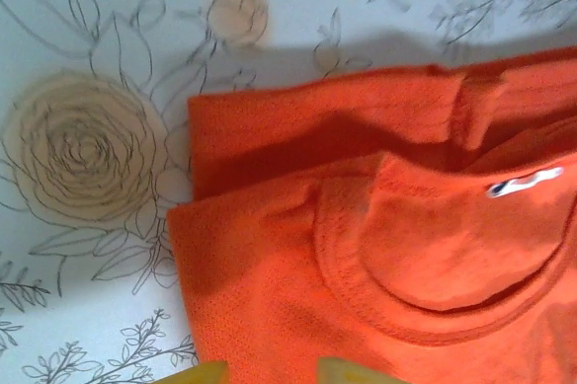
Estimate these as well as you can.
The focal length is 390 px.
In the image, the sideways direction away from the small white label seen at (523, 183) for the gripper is left.
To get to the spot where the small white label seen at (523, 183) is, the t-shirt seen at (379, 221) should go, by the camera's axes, 66mm right, 17mm up and 26mm forward.
